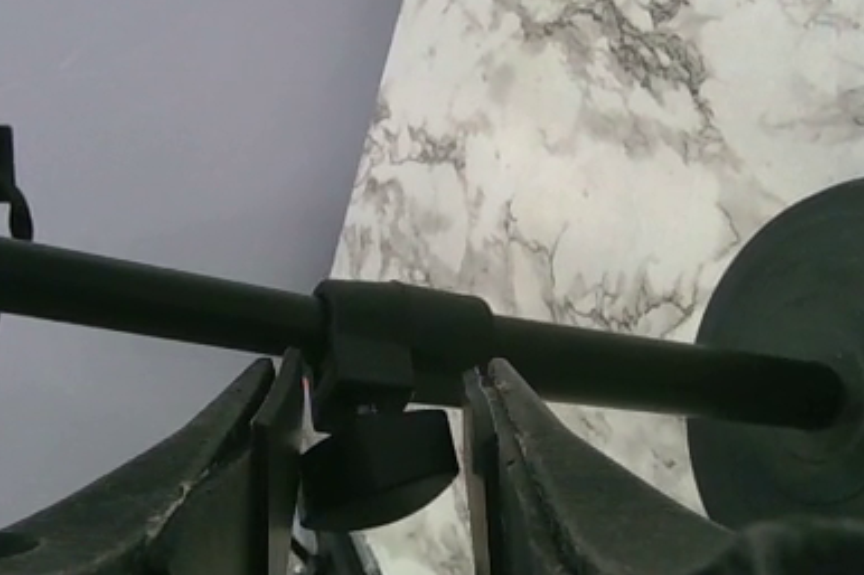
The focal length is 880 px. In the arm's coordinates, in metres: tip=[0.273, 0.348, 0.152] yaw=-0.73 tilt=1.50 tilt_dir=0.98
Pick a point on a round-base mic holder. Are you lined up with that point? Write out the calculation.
Round-base mic holder: pixel (388, 462)
Spot straight below the gripper: (388, 380)
Offset right in the image ≈ 0.006 m
Offset up in the image ≈ -0.017 m
Image right, in the arm's axes = (cos(yaw), sin(yaw)) = (cos(-0.73), sin(-0.73)) = (0.745, -0.667)
Image up, in the arm's axes = (-sin(yaw), cos(yaw)) = (0.667, 0.745)
Move = offset right × image right + offset up × image up = 0.006 × (0.745, -0.667) + (-0.017) × (0.667, 0.745) = (-0.007, -0.017) m
New position = tip + move = (0.273, 0.348) + (-0.007, -0.017) = (0.266, 0.331) m
Length of the move = √((-0.007)² + (-0.017)²) = 0.018 m
Lined up (within 0.02 m)? 0.018 < 0.02, so yes
